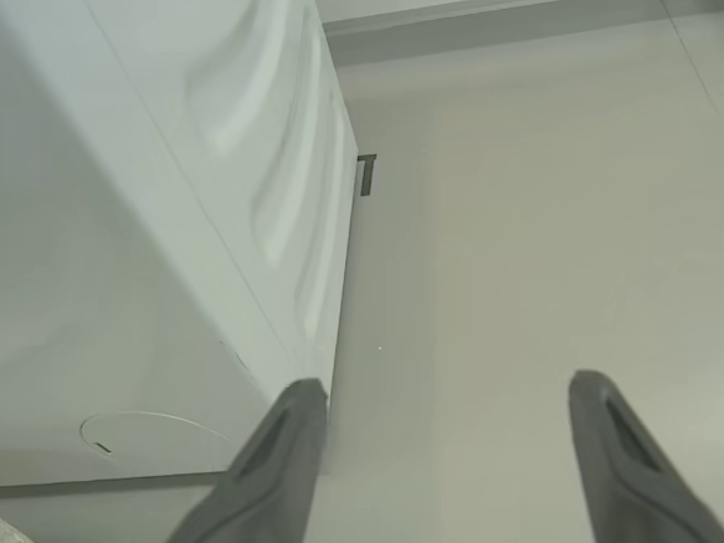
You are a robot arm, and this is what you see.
Please tell me the depth of the spot at pixel 614,40 as seen from the camera. Answer in a sentence.

It's 855 millimeters away.

I need the depth offset of the spot at pixel 604,223 relative to the spot at pixel 293,239, please. Tell me briefly.

Just about 136 millimeters.

How far away does the spot at pixel 268,314 sit from the point where this was shot? Answer in a sentence.

That's 433 millimeters.

The spot at pixel 437,249 and the spot at pixel 52,296: which is further from the camera? Answer in a sentence.

The spot at pixel 437,249 is further.

what depth is the spot at pixel 569,183 at
Tell me briefly.

Close to 683 millimeters.

